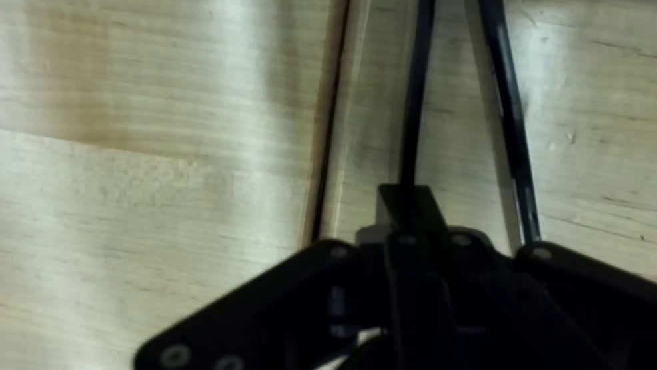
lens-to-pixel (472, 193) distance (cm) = 19
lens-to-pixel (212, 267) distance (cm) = 21
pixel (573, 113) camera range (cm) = 17
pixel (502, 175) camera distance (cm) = 18
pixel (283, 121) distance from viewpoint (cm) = 18
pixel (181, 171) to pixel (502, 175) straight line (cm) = 12
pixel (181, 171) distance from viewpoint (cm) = 20
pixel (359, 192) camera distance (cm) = 19
